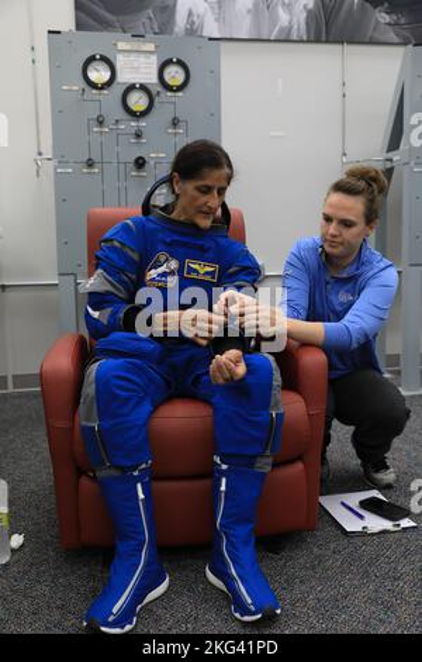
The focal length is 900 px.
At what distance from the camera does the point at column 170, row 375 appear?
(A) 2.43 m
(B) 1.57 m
A
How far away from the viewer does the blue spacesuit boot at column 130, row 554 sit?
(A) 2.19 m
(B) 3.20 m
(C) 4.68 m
A
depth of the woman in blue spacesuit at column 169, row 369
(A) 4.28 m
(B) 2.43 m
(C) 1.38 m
B
